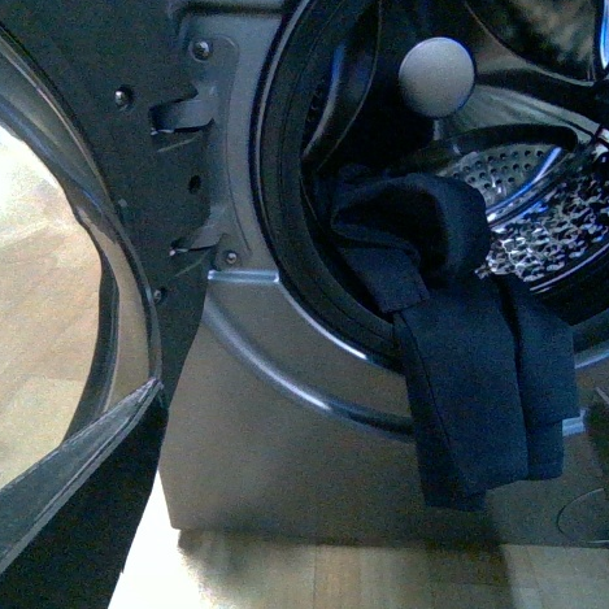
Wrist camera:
Operator: how far r the fingers from the washing machine at (191,114)
In mm, please. Tell me briefly.
Robot: From the end effector fingertips to the washing machine at (191,114) it is 263 mm.
